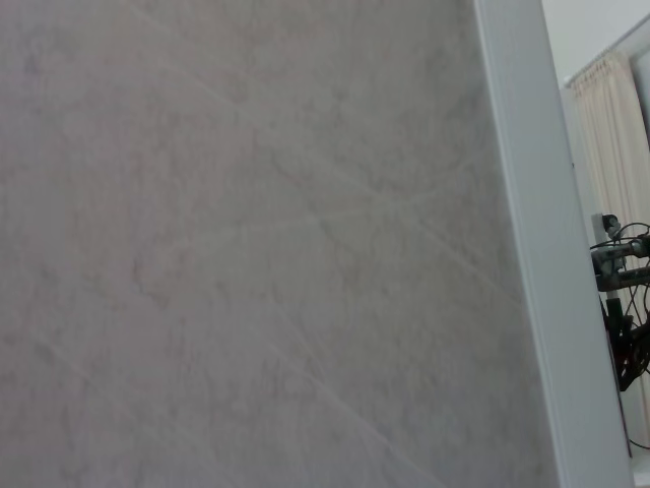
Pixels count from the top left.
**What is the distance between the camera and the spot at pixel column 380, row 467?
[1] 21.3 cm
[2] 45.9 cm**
2

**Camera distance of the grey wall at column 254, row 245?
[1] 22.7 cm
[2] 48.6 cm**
2

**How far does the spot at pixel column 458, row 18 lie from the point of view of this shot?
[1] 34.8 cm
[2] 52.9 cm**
2

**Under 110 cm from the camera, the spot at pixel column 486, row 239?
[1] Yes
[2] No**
1

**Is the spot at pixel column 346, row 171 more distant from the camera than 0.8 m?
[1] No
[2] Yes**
1

